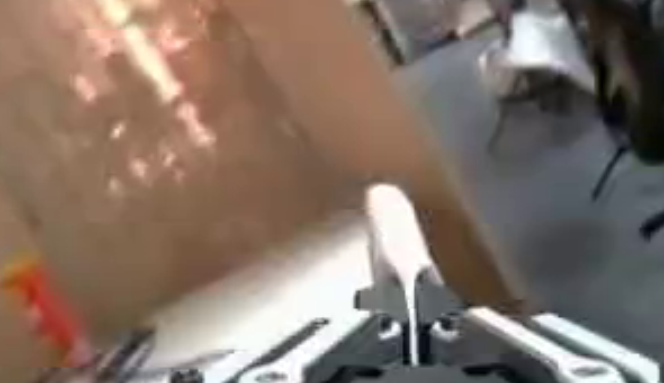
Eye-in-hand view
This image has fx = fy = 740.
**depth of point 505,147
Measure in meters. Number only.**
3.543

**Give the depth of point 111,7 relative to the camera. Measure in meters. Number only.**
1.365

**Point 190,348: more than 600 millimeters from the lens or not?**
yep

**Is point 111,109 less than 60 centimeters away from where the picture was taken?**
nope

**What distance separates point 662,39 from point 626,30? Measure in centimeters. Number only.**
8.3

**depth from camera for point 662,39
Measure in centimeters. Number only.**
160.4

